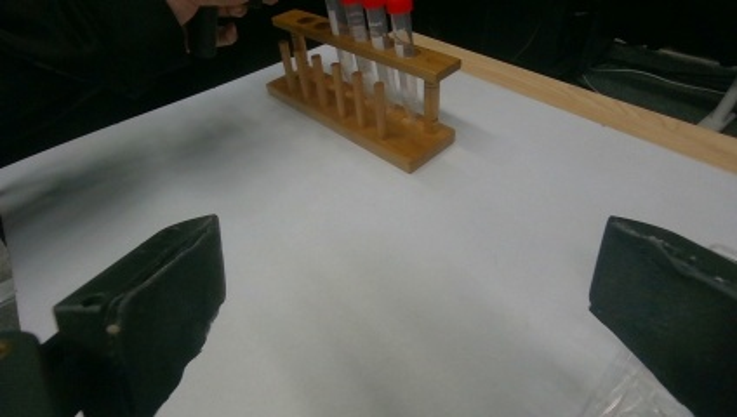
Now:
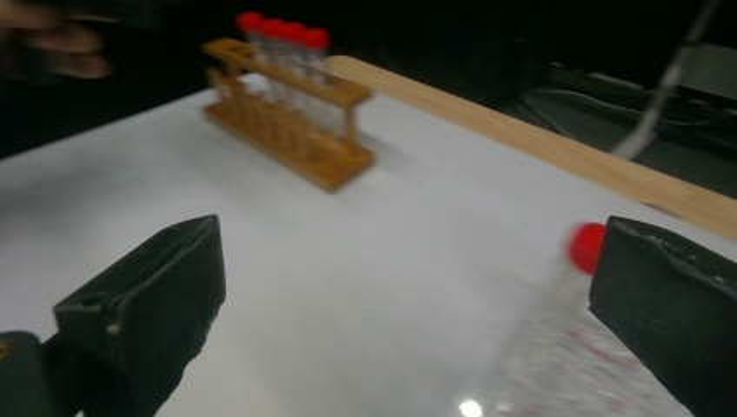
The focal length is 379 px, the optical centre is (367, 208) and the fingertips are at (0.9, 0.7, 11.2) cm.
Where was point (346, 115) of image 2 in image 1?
[428, 88]
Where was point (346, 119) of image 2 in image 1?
[427, 92]
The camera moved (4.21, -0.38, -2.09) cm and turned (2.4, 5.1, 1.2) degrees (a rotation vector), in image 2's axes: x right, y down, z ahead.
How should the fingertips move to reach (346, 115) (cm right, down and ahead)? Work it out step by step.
Match in image 1: (428, 88)
Lens distortion: small
Corrected for the turn = (428, 88) rotated by (-2.4, -5.1, -1.2) degrees = (391, 105)
Disparity in x = 391 - 346 = 45 px
Pixels from centre = 391 - 367 = 24 px
Depth = (focal length · move right - pixels from centre · move ahead) / disparity = (379 · 4.21 - 24 · (-2.09)) / 45 = (1595.59 - (-50.16)) / 45 = 1645.75 / 45 = 36.6 cm
Right of the camera = (x - centre x) · depth / focal length = (346 - 367) · 36.6 / 379 = -2.0 cm
Down from the camera = (y - centre y) · depth / focal length = (115 - 208) · 36.6 / 379 = -9.0 cm
From the fingertips = (right, down, depth) - fingertips = (-2.0, -9.0, 36.6) - (0.9, 0.7, 11.2) = (-2.9, -9.7, 25.4) cm
Between the fingers? no
